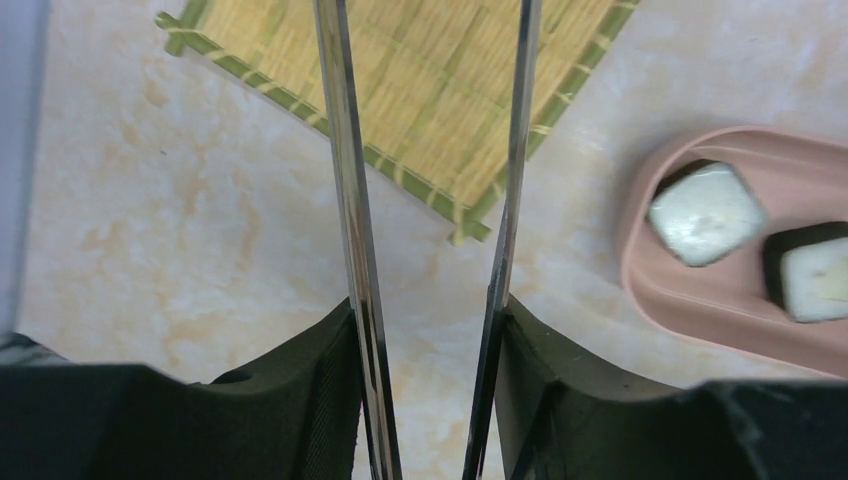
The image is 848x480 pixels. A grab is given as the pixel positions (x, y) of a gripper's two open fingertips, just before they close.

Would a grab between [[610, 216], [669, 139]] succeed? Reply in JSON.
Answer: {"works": false, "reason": "too_narrow"}

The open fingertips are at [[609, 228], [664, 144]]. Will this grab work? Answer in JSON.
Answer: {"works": false, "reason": "too_narrow"}

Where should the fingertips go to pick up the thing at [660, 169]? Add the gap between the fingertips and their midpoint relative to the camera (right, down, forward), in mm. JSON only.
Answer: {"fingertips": [[608, 177], [660, 203]], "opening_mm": 29, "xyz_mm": [105, -26, 223]}

